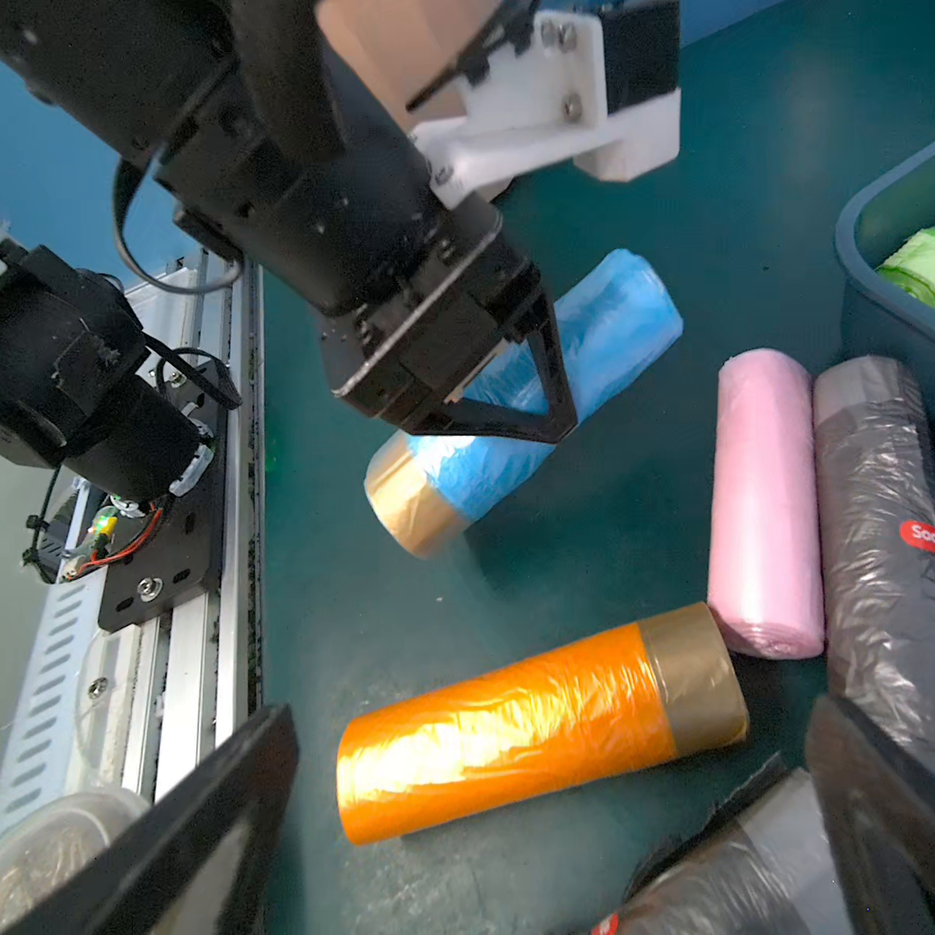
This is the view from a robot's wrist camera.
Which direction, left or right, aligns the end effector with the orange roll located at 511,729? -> Left
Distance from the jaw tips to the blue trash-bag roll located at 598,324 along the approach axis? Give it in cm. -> 15.6cm
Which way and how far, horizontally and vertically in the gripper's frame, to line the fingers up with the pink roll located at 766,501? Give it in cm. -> Right: 9.4cm / down: 2.9cm
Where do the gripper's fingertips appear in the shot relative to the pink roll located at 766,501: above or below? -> Below
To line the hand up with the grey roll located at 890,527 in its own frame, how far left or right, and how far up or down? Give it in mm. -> Right: 129mm / down: 23mm
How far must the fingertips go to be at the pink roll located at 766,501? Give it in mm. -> 160mm
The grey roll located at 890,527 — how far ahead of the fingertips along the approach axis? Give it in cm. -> 10.1cm
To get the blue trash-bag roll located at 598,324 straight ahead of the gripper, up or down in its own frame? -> Up
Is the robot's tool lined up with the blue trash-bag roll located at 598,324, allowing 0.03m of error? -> No
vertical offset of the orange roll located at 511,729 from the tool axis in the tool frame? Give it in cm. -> Down: 8.3cm
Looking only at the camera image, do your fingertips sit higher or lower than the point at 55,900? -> Higher
